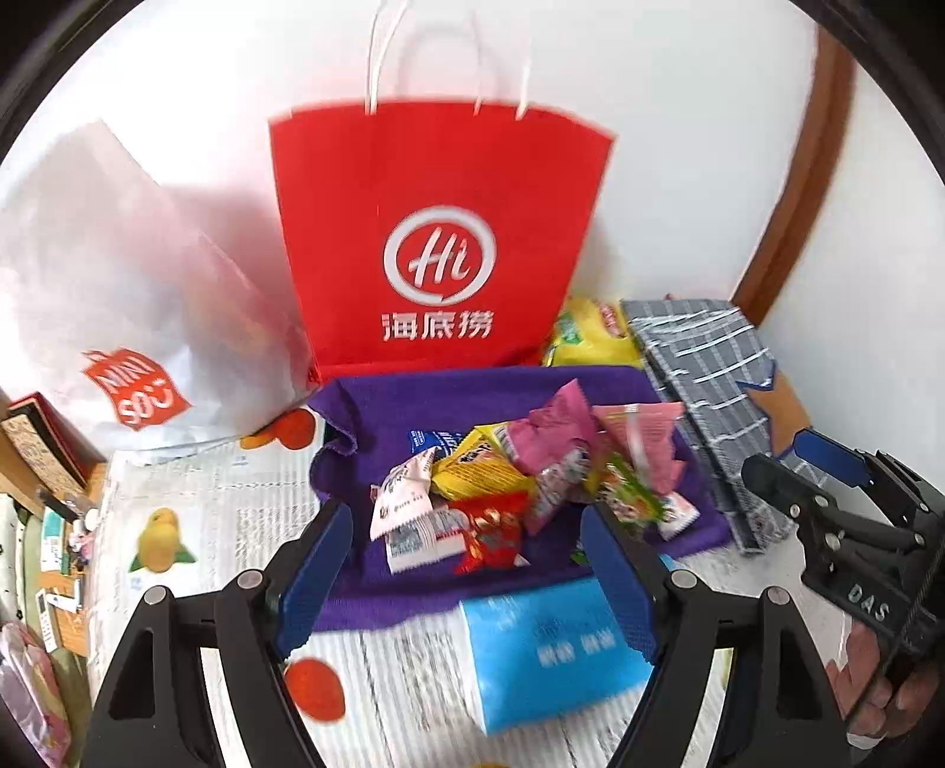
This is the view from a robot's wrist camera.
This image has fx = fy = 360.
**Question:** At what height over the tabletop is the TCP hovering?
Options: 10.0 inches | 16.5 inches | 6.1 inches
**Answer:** 6.1 inches

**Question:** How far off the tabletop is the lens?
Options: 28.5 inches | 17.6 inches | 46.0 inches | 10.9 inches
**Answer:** 10.9 inches

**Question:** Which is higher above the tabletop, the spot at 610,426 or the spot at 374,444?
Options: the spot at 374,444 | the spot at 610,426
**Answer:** the spot at 610,426

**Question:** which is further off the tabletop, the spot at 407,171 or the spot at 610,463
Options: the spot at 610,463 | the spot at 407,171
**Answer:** the spot at 407,171

